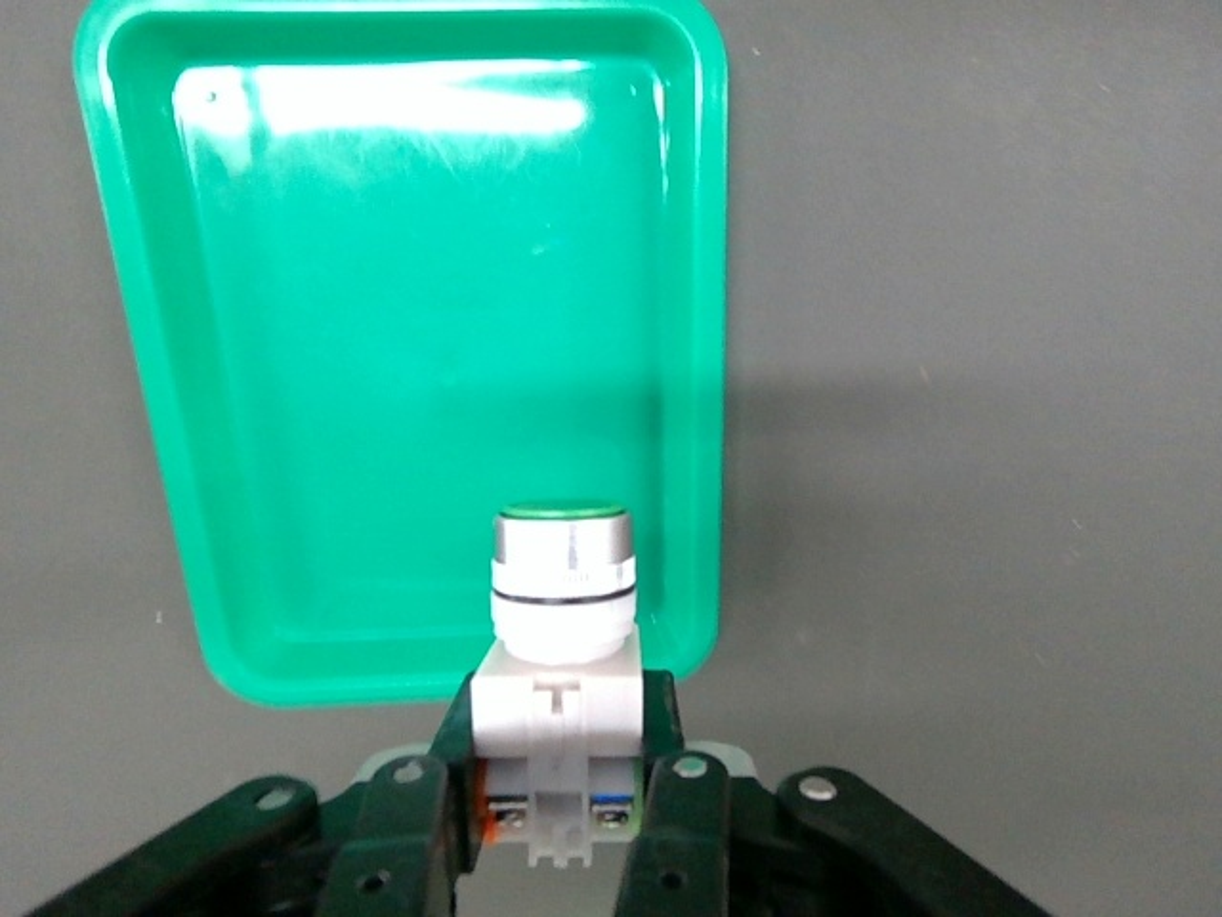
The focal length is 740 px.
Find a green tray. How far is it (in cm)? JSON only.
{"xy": [417, 234], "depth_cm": 34.4}
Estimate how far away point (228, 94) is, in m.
0.32
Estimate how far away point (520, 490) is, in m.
0.39
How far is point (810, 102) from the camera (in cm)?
33.9
